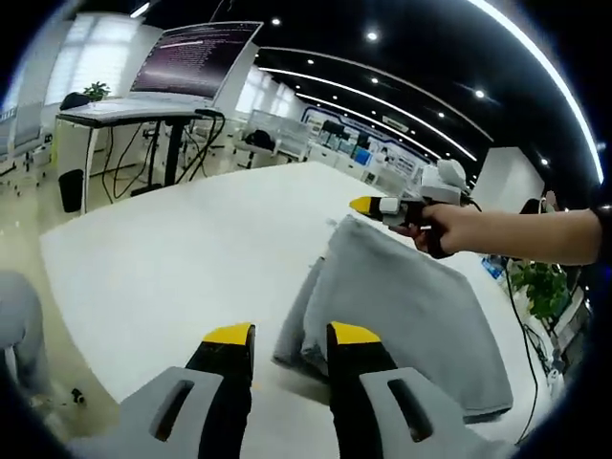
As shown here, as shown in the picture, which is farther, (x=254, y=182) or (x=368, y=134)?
(x=368, y=134)

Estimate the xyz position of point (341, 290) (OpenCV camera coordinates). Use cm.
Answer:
(4.1, 6.0, 20.1)

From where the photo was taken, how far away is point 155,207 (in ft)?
0.672

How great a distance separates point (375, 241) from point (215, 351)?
0.338 meters

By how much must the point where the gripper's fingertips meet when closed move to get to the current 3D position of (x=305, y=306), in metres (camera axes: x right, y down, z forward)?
(0.006, 0.015, 0.046)

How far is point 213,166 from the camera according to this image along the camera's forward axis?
2.605 meters

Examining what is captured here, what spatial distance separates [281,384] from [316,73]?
5678 millimetres

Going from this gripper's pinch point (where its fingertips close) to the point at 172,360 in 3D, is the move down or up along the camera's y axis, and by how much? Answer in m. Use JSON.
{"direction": "down", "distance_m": 0.028}

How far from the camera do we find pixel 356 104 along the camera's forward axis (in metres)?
4.984

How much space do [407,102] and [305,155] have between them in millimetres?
3241

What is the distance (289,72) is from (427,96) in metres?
3.448

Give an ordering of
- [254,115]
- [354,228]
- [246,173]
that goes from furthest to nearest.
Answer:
[254,115] > [246,173] > [354,228]

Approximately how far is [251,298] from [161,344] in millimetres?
85

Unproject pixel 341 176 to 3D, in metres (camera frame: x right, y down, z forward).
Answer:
(0.185, -0.255, 0.898)

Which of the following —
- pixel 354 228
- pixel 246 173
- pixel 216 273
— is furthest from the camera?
pixel 246 173

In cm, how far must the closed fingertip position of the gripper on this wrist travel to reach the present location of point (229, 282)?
7.2

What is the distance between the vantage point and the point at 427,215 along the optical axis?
0.966 feet

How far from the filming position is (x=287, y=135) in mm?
2581

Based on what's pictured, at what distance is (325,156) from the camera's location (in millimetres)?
2769

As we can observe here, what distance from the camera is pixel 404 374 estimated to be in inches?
2.21

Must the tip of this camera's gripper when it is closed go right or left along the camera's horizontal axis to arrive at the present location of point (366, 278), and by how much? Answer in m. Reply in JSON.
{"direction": "right", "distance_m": 0.084}

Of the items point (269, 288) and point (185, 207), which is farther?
point (185, 207)

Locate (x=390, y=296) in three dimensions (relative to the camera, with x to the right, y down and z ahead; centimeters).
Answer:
(11.1, 8.1, 22.6)

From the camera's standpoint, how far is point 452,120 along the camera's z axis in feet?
10.052

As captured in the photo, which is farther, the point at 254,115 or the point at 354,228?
the point at 254,115

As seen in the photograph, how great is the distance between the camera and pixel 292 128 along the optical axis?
2644mm

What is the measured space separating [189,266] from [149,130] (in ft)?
9.359
